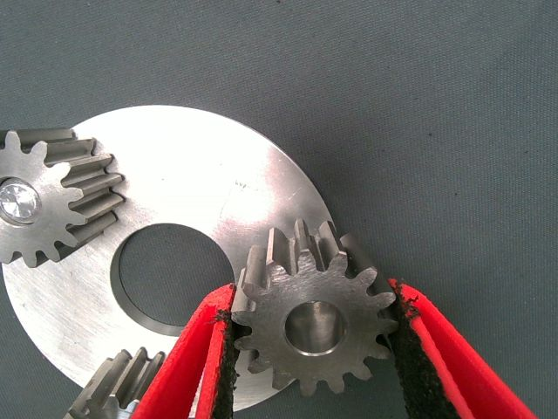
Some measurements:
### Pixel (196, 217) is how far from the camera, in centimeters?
Maybe 12.6cm.

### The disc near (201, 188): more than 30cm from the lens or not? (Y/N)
N

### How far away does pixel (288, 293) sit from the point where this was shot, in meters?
It's roughly 0.079m from the lens.

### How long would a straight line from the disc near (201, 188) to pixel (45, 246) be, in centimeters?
Roughly 5.2cm in a straight line.

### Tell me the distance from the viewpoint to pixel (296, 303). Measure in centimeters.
Approximately 7.9cm.

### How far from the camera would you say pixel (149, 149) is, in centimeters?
About 12.0cm.

